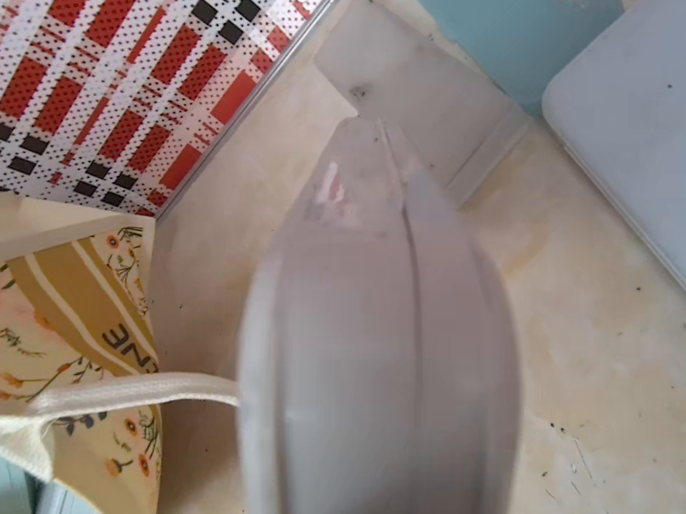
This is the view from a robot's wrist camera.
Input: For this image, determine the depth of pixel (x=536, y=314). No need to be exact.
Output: 261 millimeters
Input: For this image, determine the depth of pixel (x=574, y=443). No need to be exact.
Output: 227 millimeters
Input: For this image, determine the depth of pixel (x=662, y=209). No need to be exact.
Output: 208 millimeters
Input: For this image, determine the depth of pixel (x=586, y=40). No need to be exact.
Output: 270 millimeters
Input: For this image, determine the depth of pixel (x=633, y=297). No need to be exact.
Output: 231 millimeters
